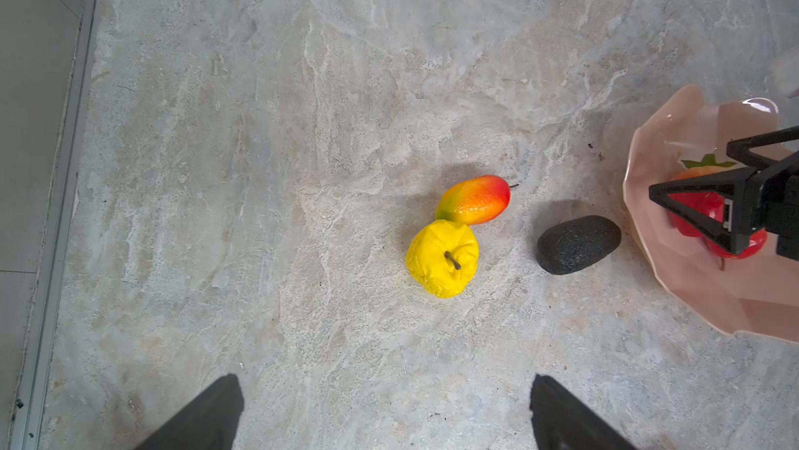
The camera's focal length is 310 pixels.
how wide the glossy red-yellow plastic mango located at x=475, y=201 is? 4.2 centimetres
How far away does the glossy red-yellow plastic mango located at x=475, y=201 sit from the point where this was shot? 31.0 centimetres
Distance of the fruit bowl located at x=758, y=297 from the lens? 33.5 centimetres
